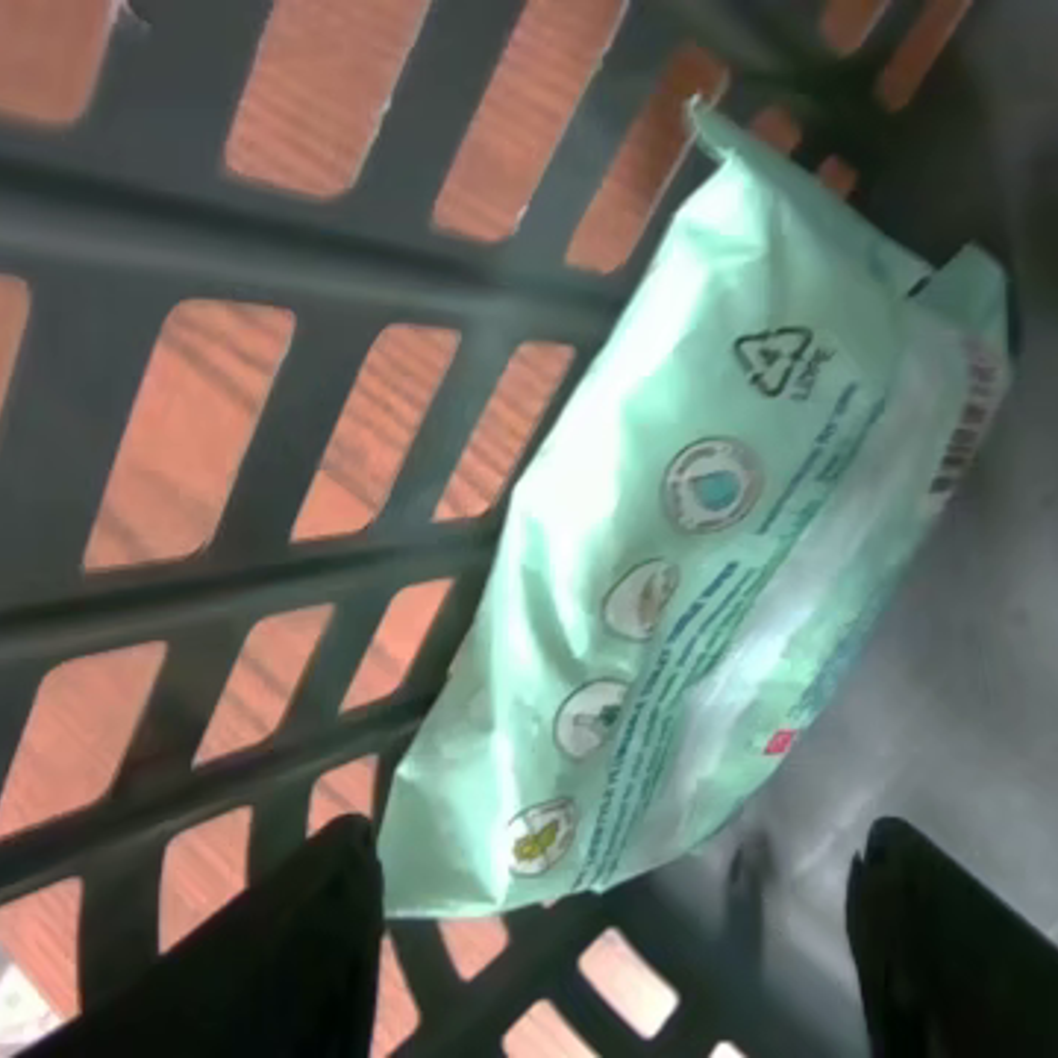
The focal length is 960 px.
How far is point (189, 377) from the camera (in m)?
0.074
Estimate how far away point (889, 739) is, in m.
0.174
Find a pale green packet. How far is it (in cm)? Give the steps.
Location: (736, 483)
Opposite edges: (542, 900), (862, 222)
Apparent span = sqrt((862 - 542)^2 + (900 - 222)^2) = 750 px
Actual span ≈ 10.3 cm
Distance from the camera = focal length * actual span / apparent span = 960 * 10.3 / 750 = 13.2 cm
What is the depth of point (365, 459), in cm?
9.9
